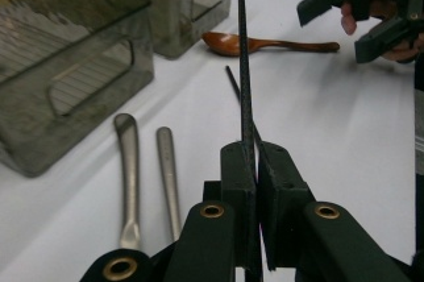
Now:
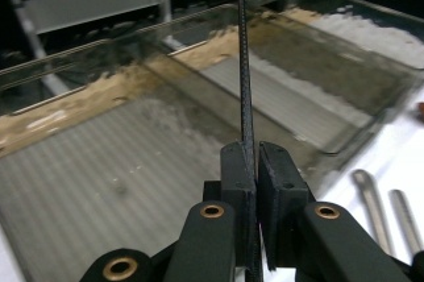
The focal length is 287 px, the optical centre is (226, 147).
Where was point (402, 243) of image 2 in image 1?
[157, 184]
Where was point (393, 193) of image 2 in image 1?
[160, 130]
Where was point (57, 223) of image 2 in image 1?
out of view
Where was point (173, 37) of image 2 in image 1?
out of view
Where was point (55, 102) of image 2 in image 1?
out of view
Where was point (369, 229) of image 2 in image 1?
[119, 179]
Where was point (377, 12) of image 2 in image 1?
out of view
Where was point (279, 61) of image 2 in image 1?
[40, 4]
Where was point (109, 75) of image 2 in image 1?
out of view
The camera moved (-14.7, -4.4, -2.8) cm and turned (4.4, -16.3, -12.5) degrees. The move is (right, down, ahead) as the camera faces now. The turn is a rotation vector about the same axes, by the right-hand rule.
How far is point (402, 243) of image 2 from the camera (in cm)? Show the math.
In image 1: (157, 184)
Lens distortion: small
Corrected for the turn = (157, 184) rotated by (-4.4, 16.3, 12.5) degrees = (230, 198)
Parallax in x = 230 − 402 = -172 px
Pixels from centre = 230 − 226 = 4 px
Depth = (focal length × move right − pixels from centre × move ahead) / parallax = (287 × (-14.7) − 4 × (-2.8)) / (-172) = (-4218.9 − (-11.2)) / (-172) = -4207.7 / (-172) = 24.5 cm
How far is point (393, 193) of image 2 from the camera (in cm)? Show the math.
In image 1: (160, 130)
Lens distortion: small
Corrected for the turn = (160, 130) rotated by (-4.4, 16.3, 12.5) degrees = (245, 147)
Parallax in x = 245 − 393 = -148 px
Pixels from centre = 245 − 226 = 19 px
Depth = (focal length × move right − pixels from centre × move ahead) / parallax = (287 × (-14.7) − 19 × (-2.8)) / (-148) = (-4218.9 − (-53.2)) / (-148) = -4165.7 / (-148) = 28.1 cm
